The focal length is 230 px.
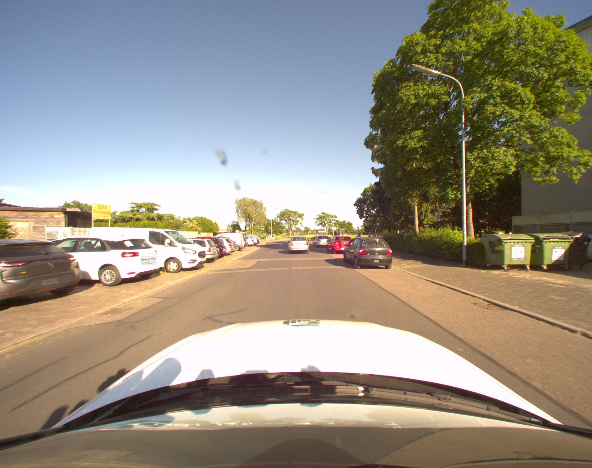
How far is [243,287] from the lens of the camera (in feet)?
22.7

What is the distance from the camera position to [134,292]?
268 inches

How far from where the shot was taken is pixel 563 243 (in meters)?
8.44

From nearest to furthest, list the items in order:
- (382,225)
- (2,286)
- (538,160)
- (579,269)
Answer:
(2,286), (579,269), (538,160), (382,225)

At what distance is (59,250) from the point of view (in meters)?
6.13

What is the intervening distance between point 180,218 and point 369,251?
2946 cm

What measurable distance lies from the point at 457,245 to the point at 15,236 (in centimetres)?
1940

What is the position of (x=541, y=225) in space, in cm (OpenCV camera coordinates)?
(1339, -47, 1220)

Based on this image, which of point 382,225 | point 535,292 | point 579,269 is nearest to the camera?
point 535,292

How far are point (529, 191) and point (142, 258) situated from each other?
2752cm

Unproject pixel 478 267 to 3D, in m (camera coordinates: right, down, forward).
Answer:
(7.77, 1.42, 9.53)

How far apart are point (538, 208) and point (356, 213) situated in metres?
34.2

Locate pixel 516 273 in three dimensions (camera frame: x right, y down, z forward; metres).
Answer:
(7.85, 1.40, 7.97)

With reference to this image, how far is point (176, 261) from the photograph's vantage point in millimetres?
10125

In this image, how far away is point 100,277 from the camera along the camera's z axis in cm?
731

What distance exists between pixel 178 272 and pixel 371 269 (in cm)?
863

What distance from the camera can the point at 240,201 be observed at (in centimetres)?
6689

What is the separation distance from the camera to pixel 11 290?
15.8ft

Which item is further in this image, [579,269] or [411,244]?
[411,244]

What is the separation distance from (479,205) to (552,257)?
3068 cm

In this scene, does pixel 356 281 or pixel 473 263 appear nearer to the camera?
pixel 356 281

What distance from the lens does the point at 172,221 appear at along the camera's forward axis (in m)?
31.4

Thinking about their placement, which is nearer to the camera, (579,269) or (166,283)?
(166,283)
